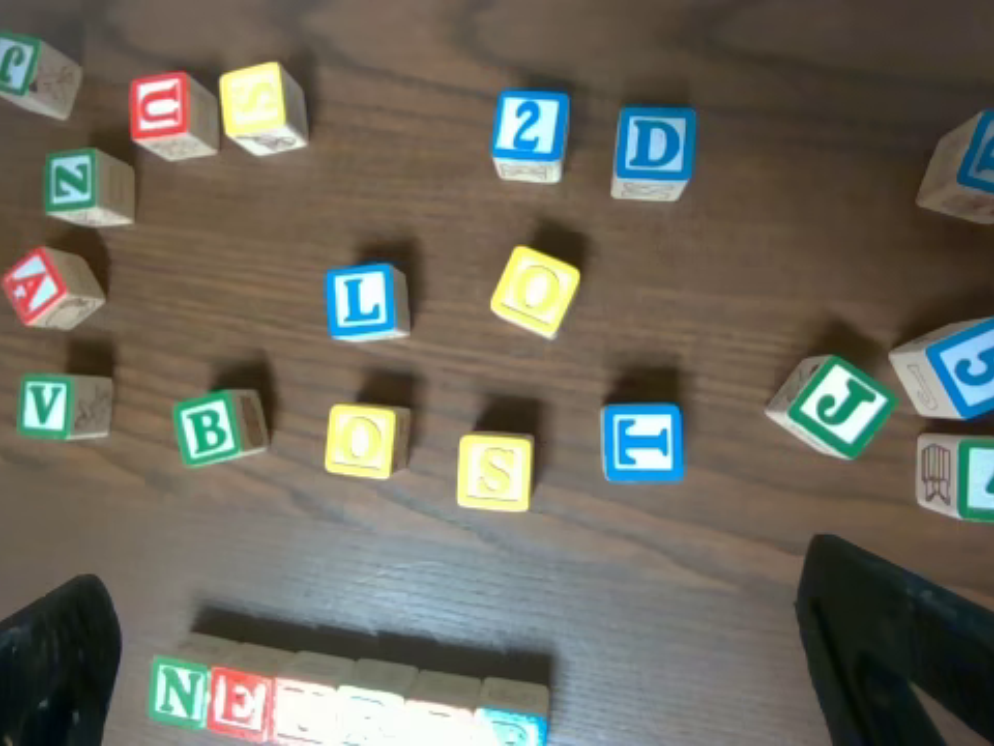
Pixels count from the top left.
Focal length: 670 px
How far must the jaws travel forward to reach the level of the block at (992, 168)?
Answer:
18.6 cm.
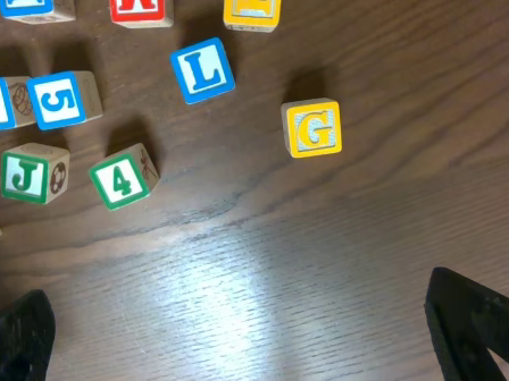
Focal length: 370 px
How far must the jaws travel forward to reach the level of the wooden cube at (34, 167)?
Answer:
13.6 cm.
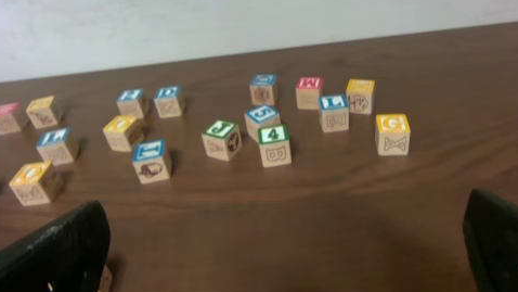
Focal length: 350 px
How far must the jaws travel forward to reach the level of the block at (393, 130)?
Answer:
22.9 cm.
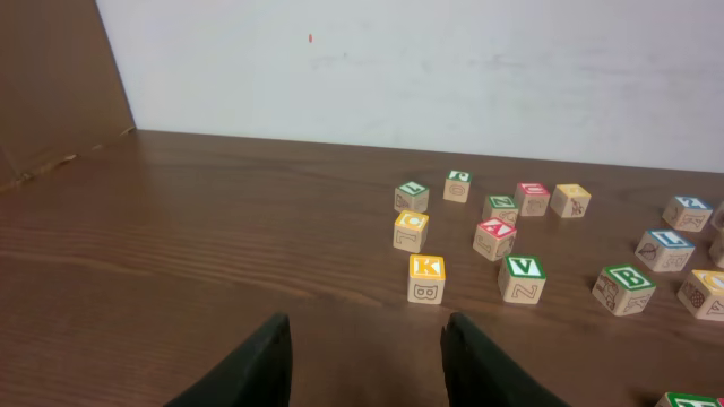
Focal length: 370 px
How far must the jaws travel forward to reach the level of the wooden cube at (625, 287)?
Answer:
16.9 cm.
